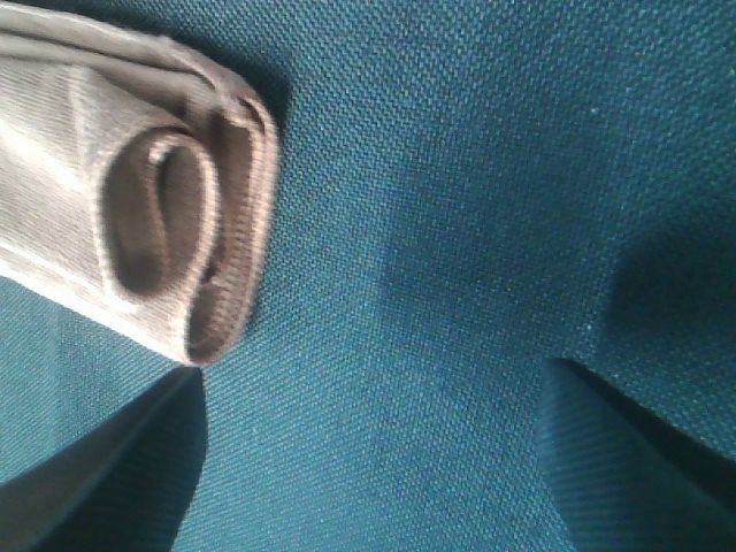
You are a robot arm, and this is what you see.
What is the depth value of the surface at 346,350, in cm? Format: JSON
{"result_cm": 17.5}
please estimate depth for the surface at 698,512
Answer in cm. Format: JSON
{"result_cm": 6.8}
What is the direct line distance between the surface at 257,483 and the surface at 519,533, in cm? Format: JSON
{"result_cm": 9.0}
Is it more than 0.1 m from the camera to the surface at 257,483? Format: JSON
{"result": true}
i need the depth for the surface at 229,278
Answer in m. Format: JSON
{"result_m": 0.180}
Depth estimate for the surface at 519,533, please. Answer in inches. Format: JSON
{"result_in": 6.4}
